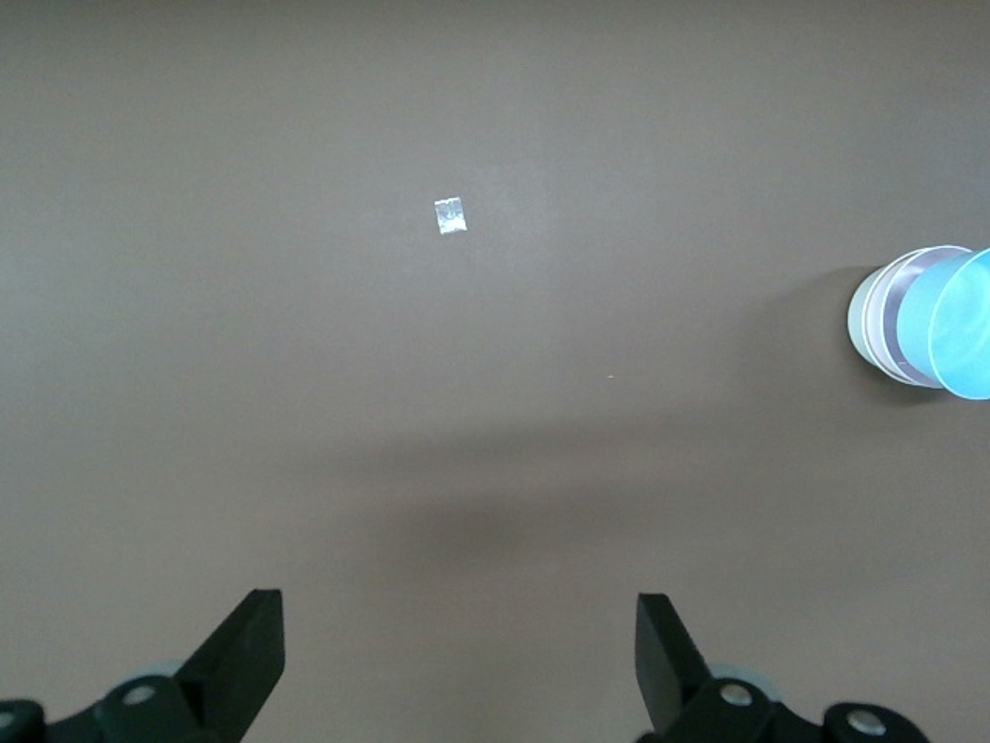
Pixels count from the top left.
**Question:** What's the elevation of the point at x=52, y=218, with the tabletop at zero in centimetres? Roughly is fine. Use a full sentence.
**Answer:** Measured up from the tabletop, the point at x=52, y=218 is at 0 cm.

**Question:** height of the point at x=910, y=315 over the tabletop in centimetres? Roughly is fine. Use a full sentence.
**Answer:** Measured up from the tabletop, the point at x=910, y=315 is at 10 cm.

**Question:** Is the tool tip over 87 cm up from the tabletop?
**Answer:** No.

